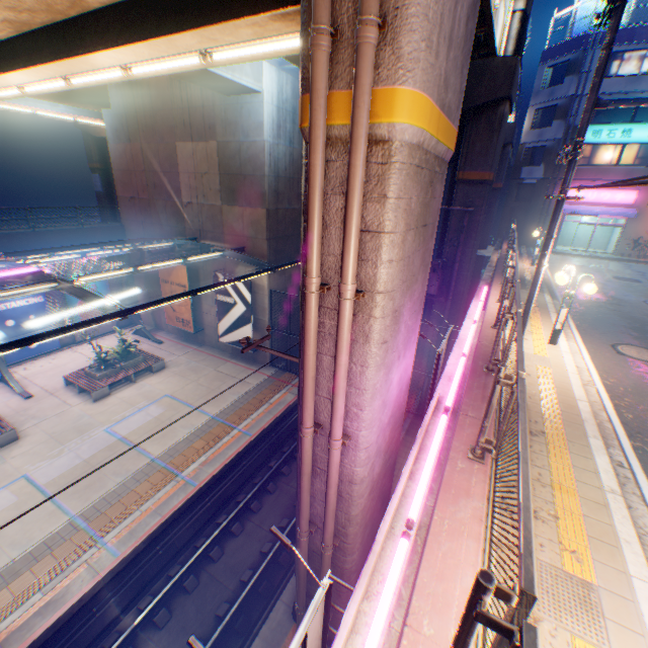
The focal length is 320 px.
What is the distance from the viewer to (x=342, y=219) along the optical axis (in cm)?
430

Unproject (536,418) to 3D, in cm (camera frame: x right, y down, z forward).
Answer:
(427, 191, 653)

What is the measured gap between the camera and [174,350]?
2092 cm

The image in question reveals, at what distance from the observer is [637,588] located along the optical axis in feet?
12.2

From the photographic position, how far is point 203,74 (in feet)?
40.1

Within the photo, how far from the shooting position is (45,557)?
929cm

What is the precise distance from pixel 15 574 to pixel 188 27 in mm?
13740

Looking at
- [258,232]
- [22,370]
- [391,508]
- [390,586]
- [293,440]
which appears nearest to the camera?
[390,586]

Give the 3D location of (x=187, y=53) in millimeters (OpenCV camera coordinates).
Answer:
(-2642, -5254, 6285)

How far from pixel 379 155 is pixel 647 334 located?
1366cm

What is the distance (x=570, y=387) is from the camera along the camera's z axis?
7.69 meters

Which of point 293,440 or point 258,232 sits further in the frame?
point 258,232

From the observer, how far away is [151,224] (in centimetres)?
2067

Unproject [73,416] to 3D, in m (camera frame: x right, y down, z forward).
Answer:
(-11.41, 4.22, 14.75)

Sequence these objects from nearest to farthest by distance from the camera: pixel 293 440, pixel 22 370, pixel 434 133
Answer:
pixel 434 133, pixel 293 440, pixel 22 370

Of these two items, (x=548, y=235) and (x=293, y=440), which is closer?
(x=548, y=235)

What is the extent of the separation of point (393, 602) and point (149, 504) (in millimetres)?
10649

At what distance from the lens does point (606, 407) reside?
7363 millimetres

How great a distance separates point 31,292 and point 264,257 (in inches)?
380

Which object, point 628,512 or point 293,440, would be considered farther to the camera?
point 293,440

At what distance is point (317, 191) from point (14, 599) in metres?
12.5

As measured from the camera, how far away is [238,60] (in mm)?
6512

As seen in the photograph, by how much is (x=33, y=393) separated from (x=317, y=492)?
1740 cm
